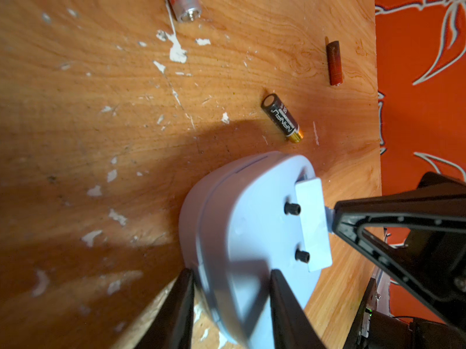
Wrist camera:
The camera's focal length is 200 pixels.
[INFO] offset from gripper axis to the black-and-gold battery located at (273,106): 3 centimeters right / 6 centimeters up.
[INFO] offset from gripper axis to the silver-tipped battery located at (185,13): 3 centimeters left / 11 centimeters up.
[INFO] fingers to the black-and-gold battery located at (273,106) forward along the gripper's axis: 9 centimeters.
